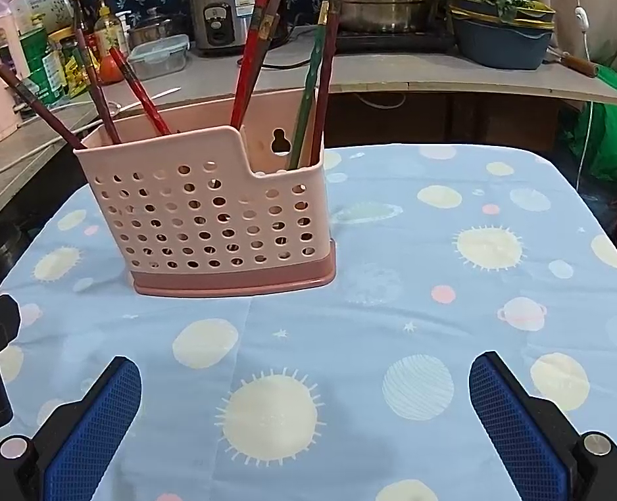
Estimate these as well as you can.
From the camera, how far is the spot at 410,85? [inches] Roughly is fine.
About 25 inches
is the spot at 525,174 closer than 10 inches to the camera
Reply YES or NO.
NO
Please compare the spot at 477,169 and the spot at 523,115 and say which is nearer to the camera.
The spot at 477,169
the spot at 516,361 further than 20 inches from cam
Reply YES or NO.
NO
